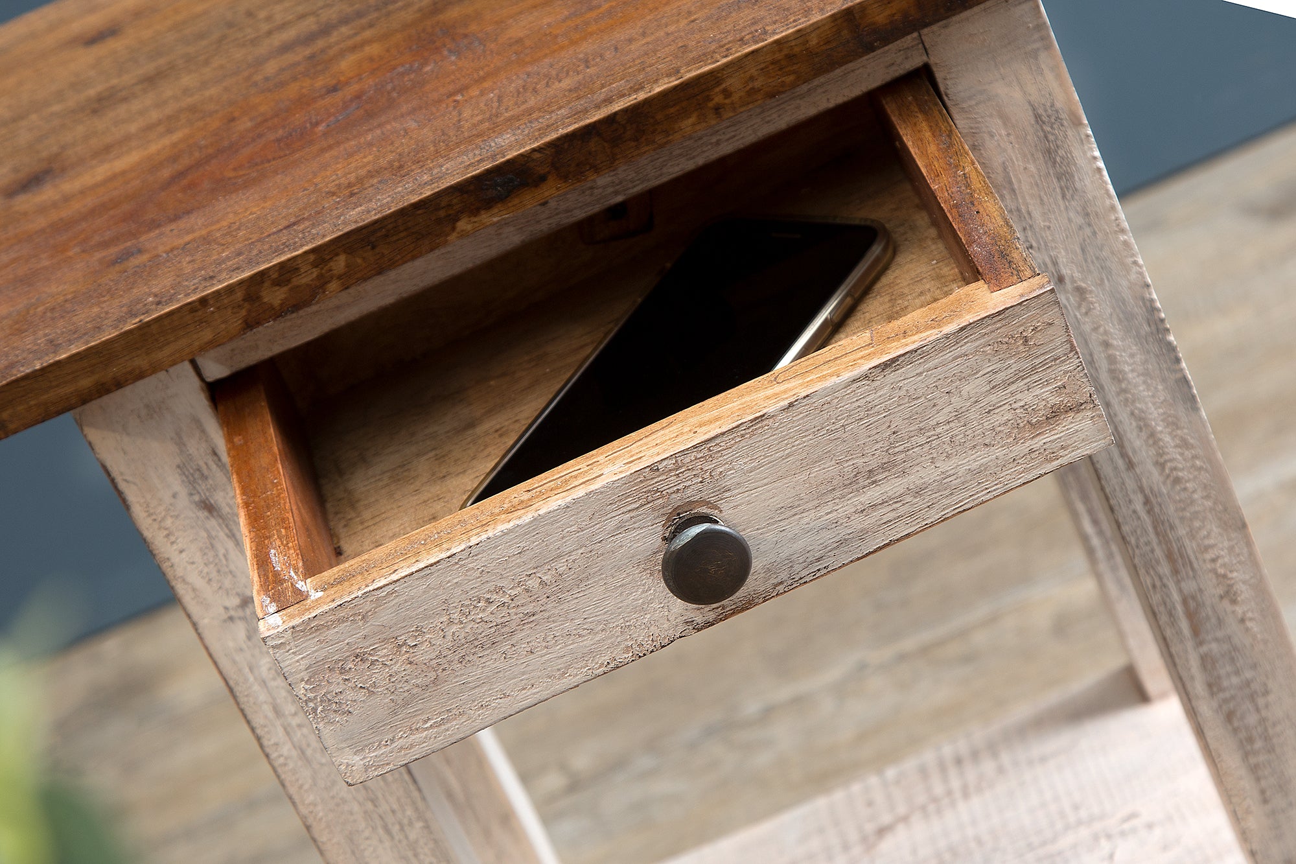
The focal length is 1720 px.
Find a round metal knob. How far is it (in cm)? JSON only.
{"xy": [705, 560], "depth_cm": 50.6}
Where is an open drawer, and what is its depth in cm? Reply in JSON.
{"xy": [602, 522], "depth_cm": 50.7}
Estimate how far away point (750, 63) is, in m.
0.538
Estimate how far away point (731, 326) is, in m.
0.621
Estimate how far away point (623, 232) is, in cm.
71.0
